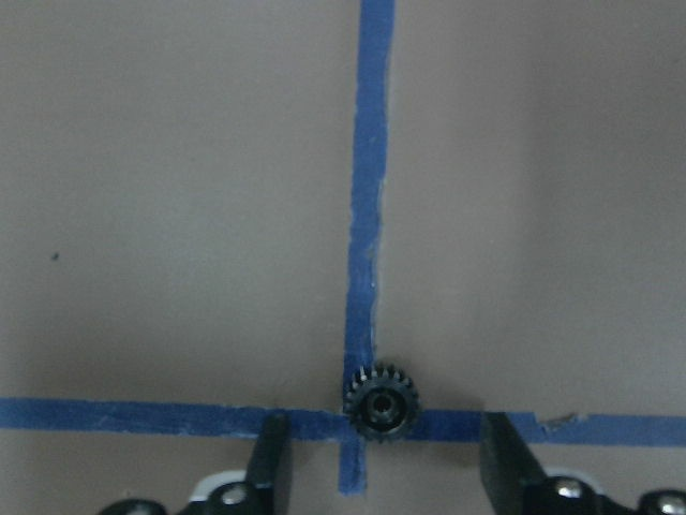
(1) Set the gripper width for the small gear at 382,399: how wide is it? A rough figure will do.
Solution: Roughly 2 cm
